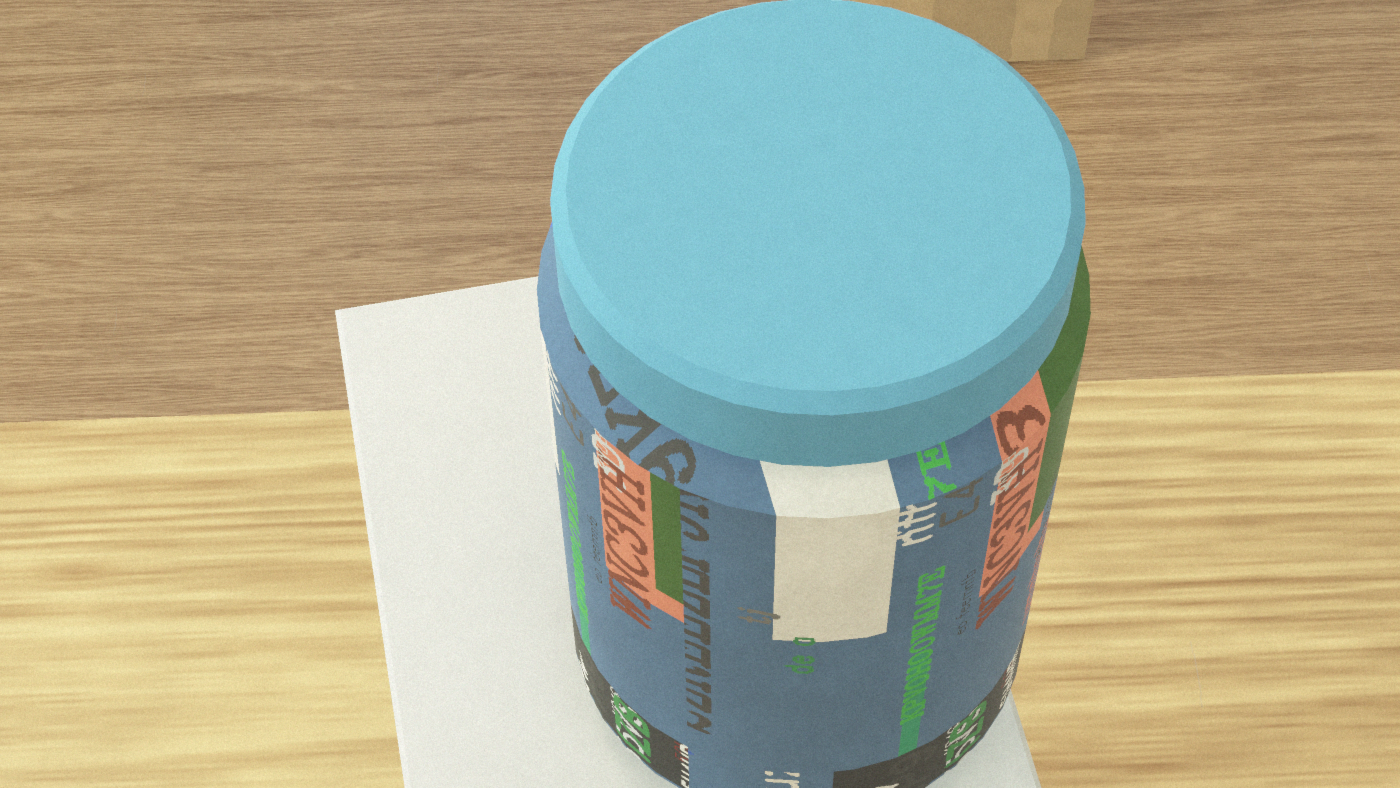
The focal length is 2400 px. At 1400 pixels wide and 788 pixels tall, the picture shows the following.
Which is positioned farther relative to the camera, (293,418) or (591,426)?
(293,418)

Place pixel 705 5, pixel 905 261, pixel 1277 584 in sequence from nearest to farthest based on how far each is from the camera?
1. pixel 905 261
2. pixel 1277 584
3. pixel 705 5

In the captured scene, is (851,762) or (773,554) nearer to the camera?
(773,554)

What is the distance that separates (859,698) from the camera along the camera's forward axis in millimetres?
330

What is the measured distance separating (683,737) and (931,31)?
110mm

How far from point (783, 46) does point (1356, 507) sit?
1.577 ft

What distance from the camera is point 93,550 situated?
0.736 meters

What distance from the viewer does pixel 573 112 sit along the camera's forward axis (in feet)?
5.914

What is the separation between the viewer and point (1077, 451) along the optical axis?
2.470 ft

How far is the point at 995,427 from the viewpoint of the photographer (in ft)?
0.963

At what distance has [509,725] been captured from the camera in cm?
37.8

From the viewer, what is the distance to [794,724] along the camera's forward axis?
33.6cm

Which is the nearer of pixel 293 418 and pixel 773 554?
pixel 773 554

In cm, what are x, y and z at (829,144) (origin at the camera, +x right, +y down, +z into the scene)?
(1.6, -3.1, 29.7)

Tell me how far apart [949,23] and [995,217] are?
1.523 m

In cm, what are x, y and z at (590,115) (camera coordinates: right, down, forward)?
(-1.4, -3.5, 30.0)

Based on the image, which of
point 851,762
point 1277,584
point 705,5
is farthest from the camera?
point 705,5

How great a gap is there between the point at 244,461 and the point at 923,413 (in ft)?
1.651

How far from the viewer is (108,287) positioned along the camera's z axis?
171.3 cm

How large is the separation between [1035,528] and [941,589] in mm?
20

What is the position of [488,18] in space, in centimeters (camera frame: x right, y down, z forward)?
(-16.4, -29.1, 185.8)

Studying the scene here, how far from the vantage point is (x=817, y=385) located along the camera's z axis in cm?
27.7

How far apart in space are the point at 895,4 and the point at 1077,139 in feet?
0.554
